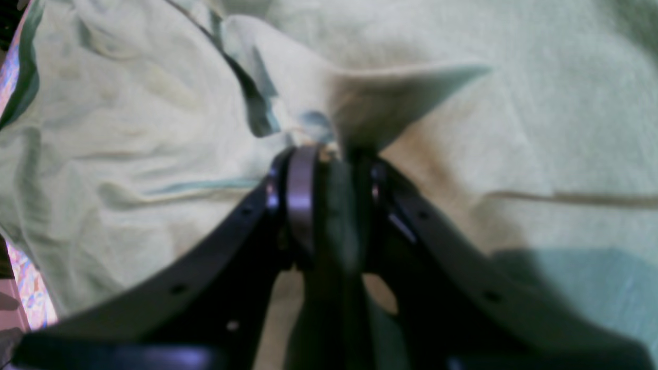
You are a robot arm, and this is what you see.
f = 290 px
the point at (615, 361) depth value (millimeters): 39
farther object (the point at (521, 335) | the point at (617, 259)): point at (617, 259)
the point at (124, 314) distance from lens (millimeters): 50
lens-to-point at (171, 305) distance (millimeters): 52
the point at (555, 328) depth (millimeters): 47
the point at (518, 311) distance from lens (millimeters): 50
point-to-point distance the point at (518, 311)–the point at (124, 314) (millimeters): 69
